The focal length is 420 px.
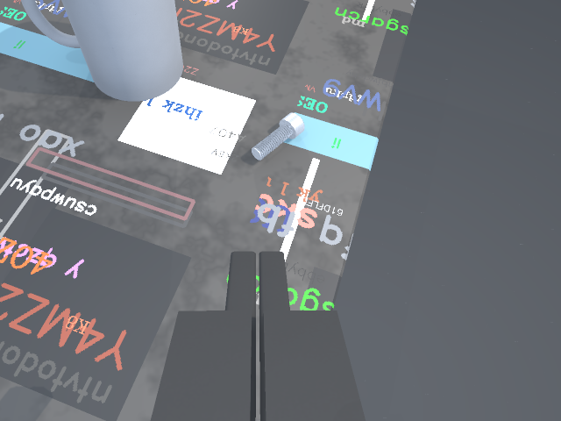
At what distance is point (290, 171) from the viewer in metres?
0.336

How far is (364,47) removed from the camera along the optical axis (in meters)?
0.411

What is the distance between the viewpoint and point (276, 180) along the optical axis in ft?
1.084

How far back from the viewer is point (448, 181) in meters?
1.433

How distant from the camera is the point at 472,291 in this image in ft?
4.119

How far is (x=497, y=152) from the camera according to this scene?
1513 millimetres

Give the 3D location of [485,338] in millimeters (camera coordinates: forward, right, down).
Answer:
(1194, 566, 354)

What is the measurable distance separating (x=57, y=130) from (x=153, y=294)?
165 mm

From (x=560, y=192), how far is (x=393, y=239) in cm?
62.7

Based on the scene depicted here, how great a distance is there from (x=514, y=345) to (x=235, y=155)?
3.839ft

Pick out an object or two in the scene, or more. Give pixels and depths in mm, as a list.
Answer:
- mug [122,44]: 301 mm
- bolt [280,136]: 334 mm

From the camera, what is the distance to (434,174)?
1441mm

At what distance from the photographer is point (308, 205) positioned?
0.323m

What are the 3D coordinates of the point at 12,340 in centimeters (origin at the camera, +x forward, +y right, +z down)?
(25.5, -17.0, 8.2)
